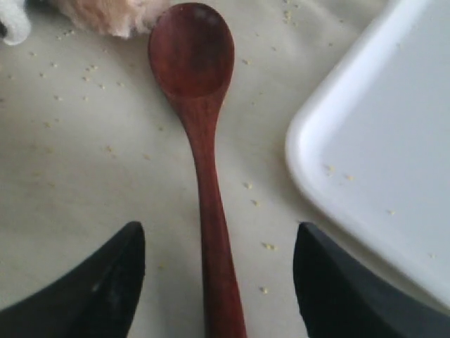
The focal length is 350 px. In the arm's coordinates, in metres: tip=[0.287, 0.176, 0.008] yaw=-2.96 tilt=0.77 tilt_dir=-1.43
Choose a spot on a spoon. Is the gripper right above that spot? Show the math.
Spoon: at (191, 45)
Where the gripper would land: (218, 255)
Error right in the picture ~ -0.015 m
Error up in the picture ~ 0.096 m
Picture right, in the arm's axes = (cos(yaw), sin(yaw)) = (cos(-2.96), sin(-2.96)) = (-0.984, -0.181)
Picture up, in the arm's axes = (-sin(yaw), cos(yaw)) = (0.181, -0.984)
Move = error right * picture right + error up * picture up = -0.015 * (-0.984, -0.181) + 0.096 * (0.181, -0.984) = (0.032, -0.092) m
Target = tip + move = (0.287, 0.176) + (0.032, -0.092) = (0.319, 0.084) m
Distance to move = sqrt(0.032**2 + (-0.092)**2) = 0.097 m
Lined up (within 0.02 m)? 0.097 >= 0.02, so no
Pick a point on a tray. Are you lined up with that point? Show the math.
Tray: at (368, 141)
Where the gripper would land: (218, 255)
Error right in the picture ~ 0.072 m
Error up in the picture ~ 0.056 m
Picture right, in the arm's axes = (cos(yaw), sin(yaw)) = (cos(-2.96), sin(-2.96)) = (-0.984, -0.181)
Picture up, in the arm's axes = (-sin(yaw), cos(yaw)) = (0.181, -0.984)
Move = error right * picture right + error up * picture up = 0.072 * (-0.984, -0.181) + 0.056 * (0.181, -0.984) = (-0.061, -0.068) m
Target = tip + move = (0.287, 0.176) + (-0.061, -0.068) = (0.226, 0.108) m
Distance to move = sqrt((-0.061)**2 + (-0.068)**2) = 0.091 m
Lined up (within 0.02 m)? 0.091 >= 0.02, so no
